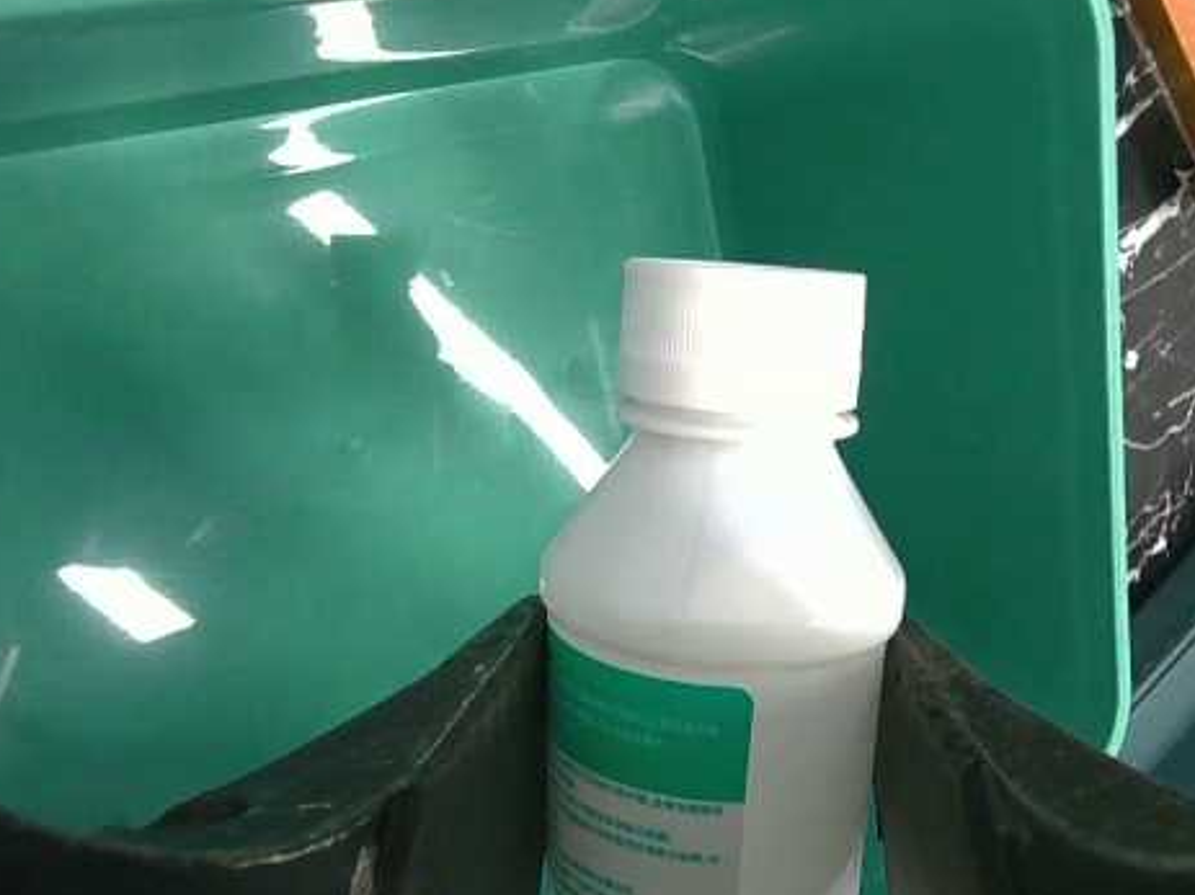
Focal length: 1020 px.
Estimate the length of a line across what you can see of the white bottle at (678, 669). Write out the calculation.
Real size ≈ 3.9 cm
Endpoints: (551, 667), (881, 674)
Size in pixels = √((881 − 551)² + (674 − 667)²) = 330 px
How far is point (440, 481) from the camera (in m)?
0.240
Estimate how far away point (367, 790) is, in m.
0.082
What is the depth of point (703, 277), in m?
0.109
